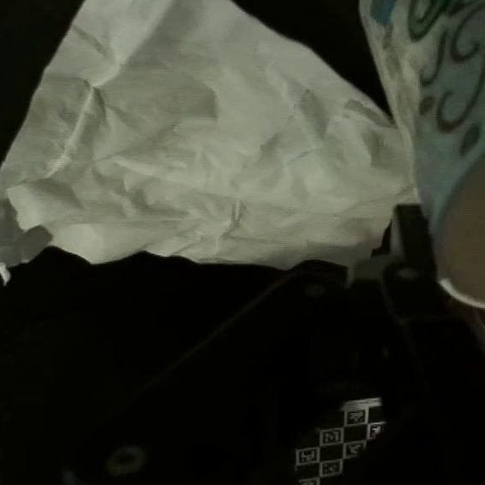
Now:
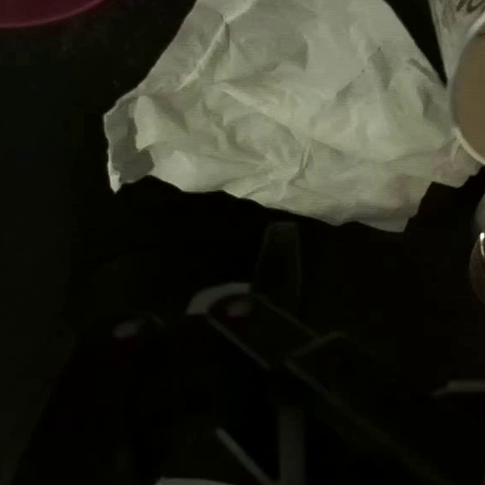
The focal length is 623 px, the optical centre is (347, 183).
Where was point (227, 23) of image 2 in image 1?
[96, 88]
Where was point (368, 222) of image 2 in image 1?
[327, 259]
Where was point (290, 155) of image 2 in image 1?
[217, 208]
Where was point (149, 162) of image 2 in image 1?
[46, 234]
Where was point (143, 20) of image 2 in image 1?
out of view
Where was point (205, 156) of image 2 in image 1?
[111, 224]
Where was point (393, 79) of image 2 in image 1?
[330, 125]
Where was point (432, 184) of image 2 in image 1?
[396, 215]
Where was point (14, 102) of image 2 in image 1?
out of view
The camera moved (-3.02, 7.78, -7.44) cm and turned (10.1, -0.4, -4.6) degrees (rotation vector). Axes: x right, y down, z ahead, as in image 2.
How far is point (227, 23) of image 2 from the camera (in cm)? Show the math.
In image 1: (96, 88)
Lens distortion: small
With the camera's turn undone = (96, 88) rotated by (-10.1, 0.4, 4.6) degrees = (108, 179)
Disparity in y = 179 - 23 = 156 px
Pixels from centre = 179 - 183 = -4 px
Depth = (focal length · move down - pixels from centre · move ahead) / disparity = (623 · 7.78 - (-4) · (-7.44)) / 156 = (4846.94 - 29.76) / 156 = 4817.18 / 156 = 30.9 cm
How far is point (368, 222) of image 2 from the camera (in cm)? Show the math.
In image 1: (327, 259)
Lens distortion: small
With the camera's turn undone = (327, 259) rotated by (-10.1, 0.4, 4.6) degrees = (320, 372)
Disparity in y = 372 - 222 = 150 px
Pixels from centre = 372 - 183 = 189 px
Depth = (focal length · move down - pixels from centre · move ahead) / disparity = (623 · 7.78 - 189 · (-7.44)) / 150 = (4846.94 - (-1406.16)) / 150 = 6253.1 / 150 = 41.7 cm
